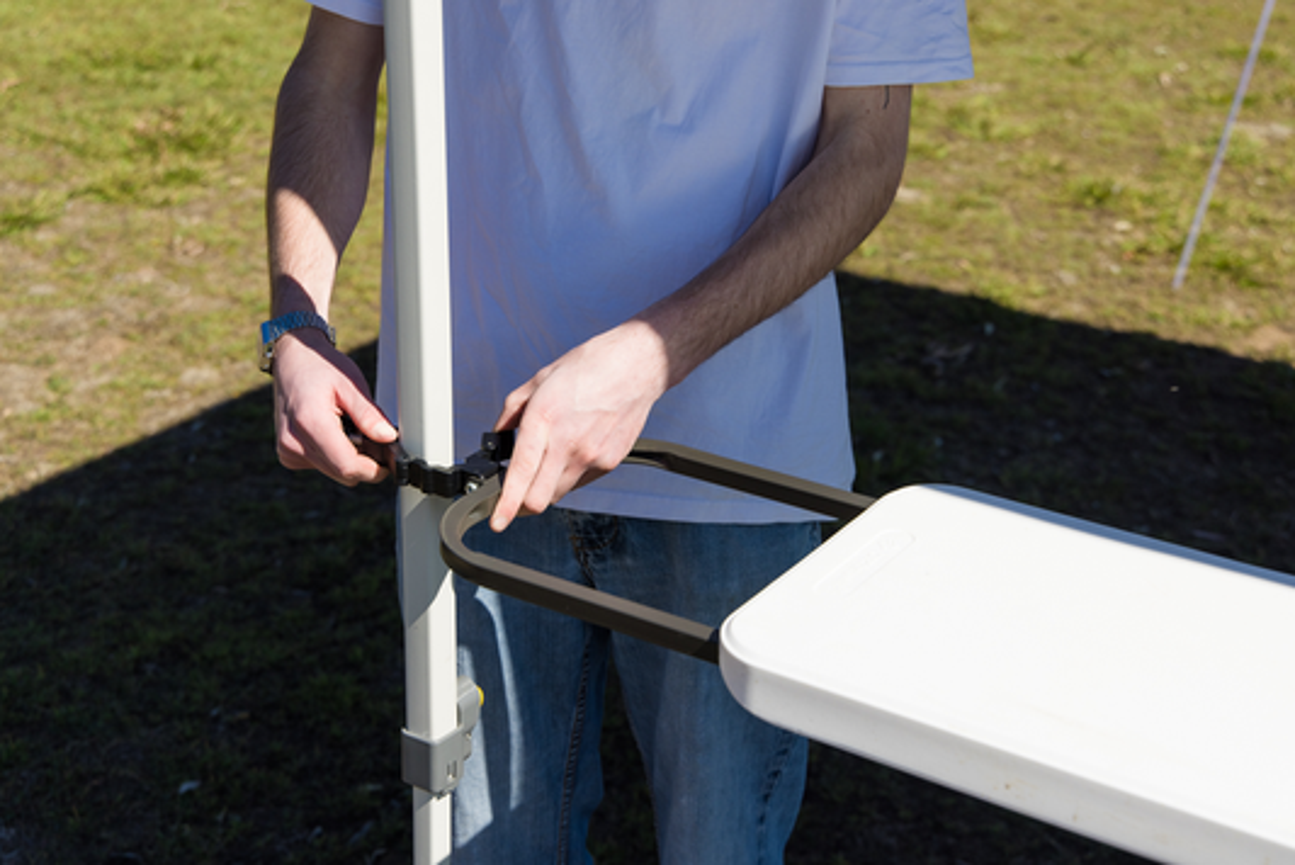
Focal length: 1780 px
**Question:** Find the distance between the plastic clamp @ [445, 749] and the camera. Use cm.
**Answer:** ~151.5 centimetres.

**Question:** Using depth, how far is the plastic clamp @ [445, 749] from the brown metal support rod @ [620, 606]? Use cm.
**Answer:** ~28.0 centimetres.

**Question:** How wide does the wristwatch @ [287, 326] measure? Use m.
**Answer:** ~0.064 metres.

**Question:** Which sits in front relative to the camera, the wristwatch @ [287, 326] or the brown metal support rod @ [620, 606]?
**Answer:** The brown metal support rod.

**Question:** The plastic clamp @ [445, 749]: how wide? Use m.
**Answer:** ~0.057 metres.

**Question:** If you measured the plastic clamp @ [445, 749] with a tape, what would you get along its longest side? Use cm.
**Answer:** ~9.9 centimetres.

